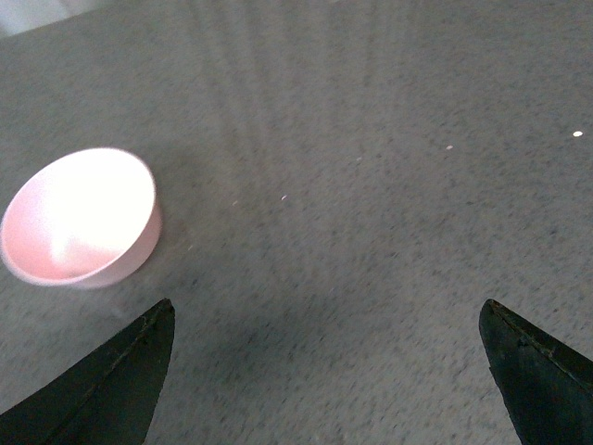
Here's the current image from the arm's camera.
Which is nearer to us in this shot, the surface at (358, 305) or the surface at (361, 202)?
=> The surface at (358, 305)
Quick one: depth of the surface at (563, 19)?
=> 42.3 centimetres
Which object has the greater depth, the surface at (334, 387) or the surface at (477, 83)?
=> The surface at (477, 83)
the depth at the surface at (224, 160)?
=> 34.9 centimetres
